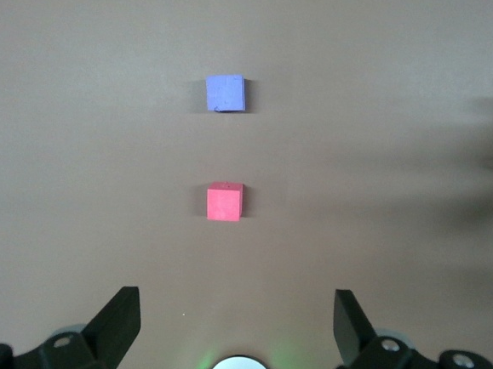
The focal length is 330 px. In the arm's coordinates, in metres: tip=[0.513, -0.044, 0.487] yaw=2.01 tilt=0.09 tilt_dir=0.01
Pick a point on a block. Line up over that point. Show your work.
Block: pixel (224, 195)
Going straight down, the gripper lands at: (262, 172)
Offset right in the image ≈ -0.069 m
Offset up in the image ≈ -0.034 m
Image right, in the arm's axes = (cos(yaw), sin(yaw)) = (cos(2.01), sin(2.01)) = (-0.425, 0.905)
Image up, in the arm's axes = (-sin(yaw), cos(yaw)) = (-0.905, -0.425)
Move = offset right · image right + offset up · image up = -0.069 · (-0.425, 0.905) + (-0.034) · (-0.905, -0.425) = (0.060, -0.048) m
New position = tip + move = (0.513, -0.044) + (0.060, -0.048) = (0.573, -0.092) m
Distance to move = √(0.060² + (-0.048)²) = 0.077 m
Lined up before moving (within 0.02 m)? 0.077 ≥ 0.02, so no
